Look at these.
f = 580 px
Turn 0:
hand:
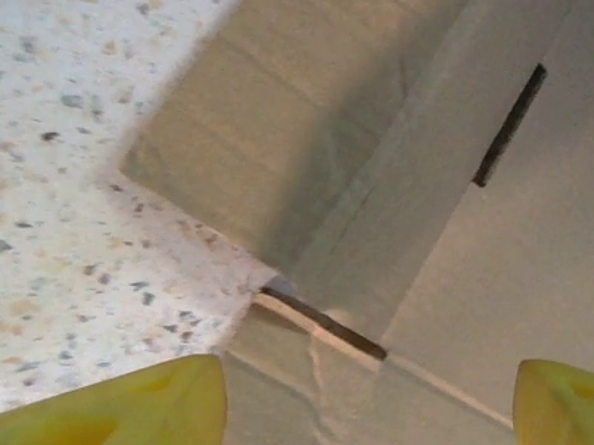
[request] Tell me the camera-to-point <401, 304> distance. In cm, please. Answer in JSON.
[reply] {"answer_cm": 14.7}
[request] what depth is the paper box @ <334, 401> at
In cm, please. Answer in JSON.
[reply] {"answer_cm": 14.5}
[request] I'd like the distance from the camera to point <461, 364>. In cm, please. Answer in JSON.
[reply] {"answer_cm": 16.9}
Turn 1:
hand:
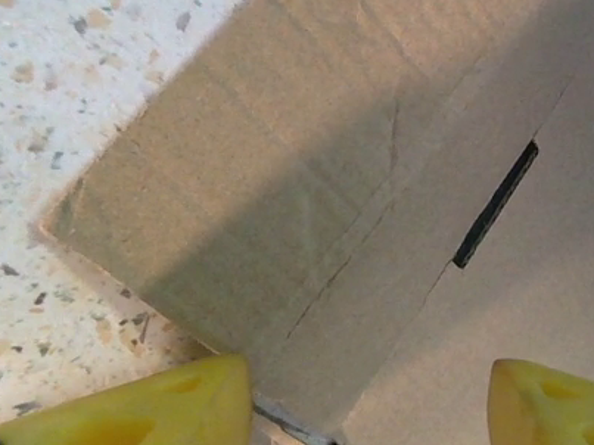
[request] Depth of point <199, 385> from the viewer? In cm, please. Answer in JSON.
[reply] {"answer_cm": 8.3}
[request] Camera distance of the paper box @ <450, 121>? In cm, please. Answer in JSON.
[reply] {"answer_cm": 12.6}
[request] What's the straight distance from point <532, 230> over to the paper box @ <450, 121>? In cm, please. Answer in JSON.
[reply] {"answer_cm": 5.9}
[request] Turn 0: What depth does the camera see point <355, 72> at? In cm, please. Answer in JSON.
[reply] {"answer_cm": 12.7}
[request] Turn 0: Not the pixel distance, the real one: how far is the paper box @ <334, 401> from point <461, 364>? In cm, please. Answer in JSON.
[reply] {"answer_cm": 4.7}
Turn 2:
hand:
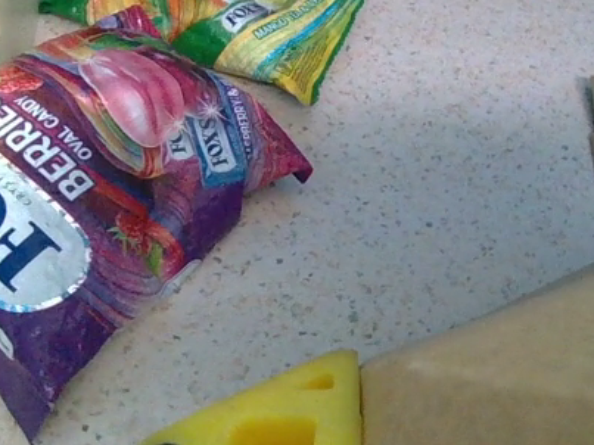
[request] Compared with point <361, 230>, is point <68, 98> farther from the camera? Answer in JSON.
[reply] {"answer": false}
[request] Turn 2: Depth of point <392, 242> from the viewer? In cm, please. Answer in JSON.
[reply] {"answer_cm": 26.0}
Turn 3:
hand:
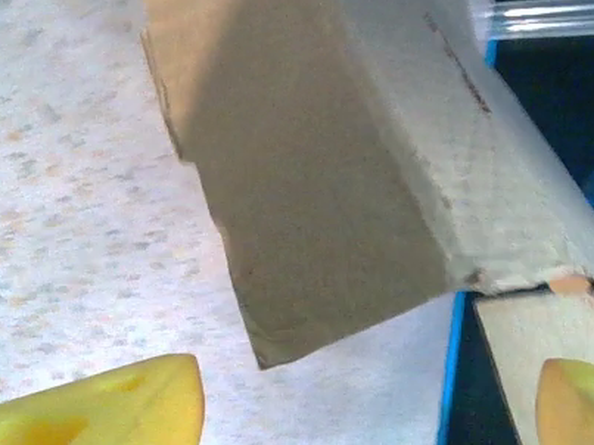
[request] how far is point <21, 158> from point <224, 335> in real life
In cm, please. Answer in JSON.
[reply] {"answer_cm": 12.6}
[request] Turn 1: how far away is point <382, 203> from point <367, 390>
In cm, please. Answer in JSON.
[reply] {"answer_cm": 4.3}
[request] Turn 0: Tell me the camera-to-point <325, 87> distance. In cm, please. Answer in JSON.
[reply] {"answer_cm": 12.5}
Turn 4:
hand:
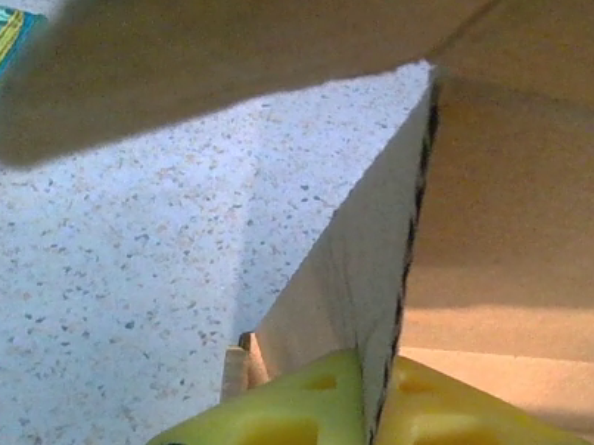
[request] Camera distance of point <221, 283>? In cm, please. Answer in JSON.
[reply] {"answer_cm": 25.0}
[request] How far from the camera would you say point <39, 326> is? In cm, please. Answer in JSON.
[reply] {"answer_cm": 22.6}
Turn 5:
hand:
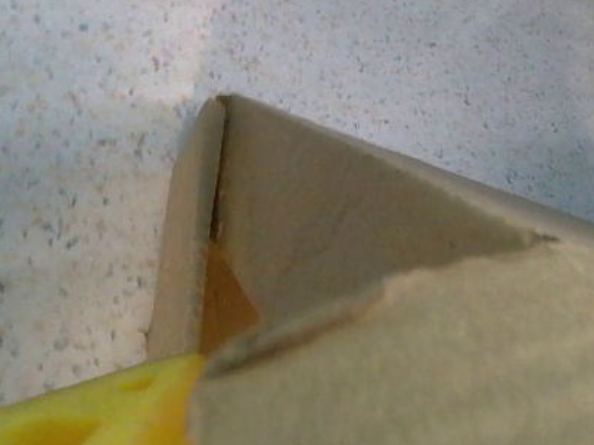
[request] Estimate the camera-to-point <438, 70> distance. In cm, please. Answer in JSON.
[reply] {"answer_cm": 32.5}
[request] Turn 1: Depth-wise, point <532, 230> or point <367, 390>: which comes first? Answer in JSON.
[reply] {"answer": "point <367, 390>"}
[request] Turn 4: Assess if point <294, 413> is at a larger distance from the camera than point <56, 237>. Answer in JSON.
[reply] {"answer": false}
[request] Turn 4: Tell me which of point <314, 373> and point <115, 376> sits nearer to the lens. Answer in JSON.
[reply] {"answer": "point <314, 373>"}
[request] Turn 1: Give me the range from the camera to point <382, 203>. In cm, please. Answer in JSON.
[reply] {"answer_cm": 11.8}
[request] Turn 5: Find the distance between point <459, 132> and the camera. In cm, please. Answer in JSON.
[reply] {"answer_cm": 30.3}
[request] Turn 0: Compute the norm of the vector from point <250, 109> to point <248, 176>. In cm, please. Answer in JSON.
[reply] {"answer_cm": 1.4}
